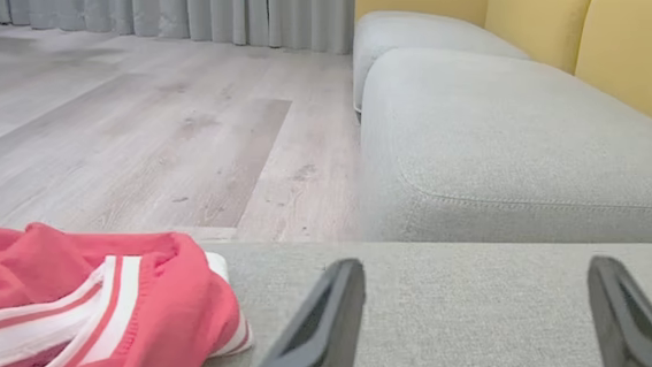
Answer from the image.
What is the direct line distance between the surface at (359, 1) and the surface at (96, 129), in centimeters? 156.4 cm
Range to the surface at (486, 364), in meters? 0.266 m
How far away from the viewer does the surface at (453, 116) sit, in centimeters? 84.4 cm
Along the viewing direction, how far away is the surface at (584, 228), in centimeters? 60.6 cm
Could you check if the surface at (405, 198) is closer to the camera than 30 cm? no
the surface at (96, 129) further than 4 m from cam no
